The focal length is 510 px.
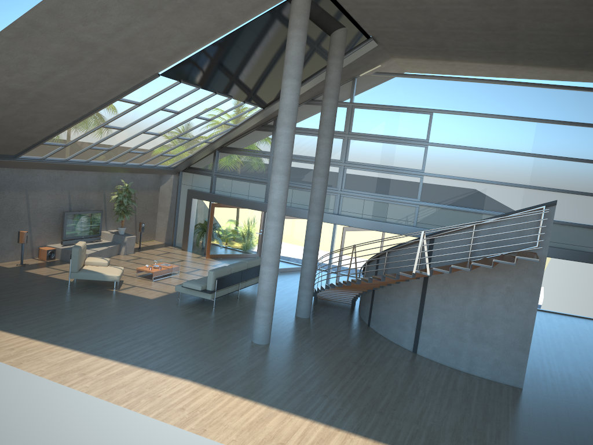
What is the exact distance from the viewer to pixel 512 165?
48.0 ft

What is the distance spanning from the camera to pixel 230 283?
13083mm

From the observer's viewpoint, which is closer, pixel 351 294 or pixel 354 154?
pixel 351 294

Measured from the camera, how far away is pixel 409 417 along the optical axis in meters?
8.09

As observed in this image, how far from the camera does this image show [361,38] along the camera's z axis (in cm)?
1278

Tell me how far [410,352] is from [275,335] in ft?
9.62

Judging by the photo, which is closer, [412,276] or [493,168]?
[412,276]

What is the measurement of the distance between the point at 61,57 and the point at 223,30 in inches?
120

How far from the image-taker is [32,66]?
9.05 meters

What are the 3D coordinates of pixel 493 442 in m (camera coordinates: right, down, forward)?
(2.92, 3.26, 7.63)

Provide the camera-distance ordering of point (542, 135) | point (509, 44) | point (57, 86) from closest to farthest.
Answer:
1. point (57, 86)
2. point (509, 44)
3. point (542, 135)

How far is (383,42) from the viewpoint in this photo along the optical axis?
1344cm

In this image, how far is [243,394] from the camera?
8.16 m

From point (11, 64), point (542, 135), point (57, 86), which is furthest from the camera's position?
point (542, 135)

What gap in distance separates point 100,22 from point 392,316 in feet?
27.2

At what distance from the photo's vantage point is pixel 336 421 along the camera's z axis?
7.67 metres

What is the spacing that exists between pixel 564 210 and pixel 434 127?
431cm

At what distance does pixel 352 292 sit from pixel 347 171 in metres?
4.79

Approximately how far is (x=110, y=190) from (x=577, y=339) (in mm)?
15035

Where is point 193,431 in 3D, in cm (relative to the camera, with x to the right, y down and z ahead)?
(-139, 281, 692)

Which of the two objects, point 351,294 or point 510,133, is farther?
point 510,133

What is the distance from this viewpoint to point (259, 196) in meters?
17.5

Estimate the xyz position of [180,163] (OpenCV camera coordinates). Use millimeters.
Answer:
(-4141, -2107, 18407)
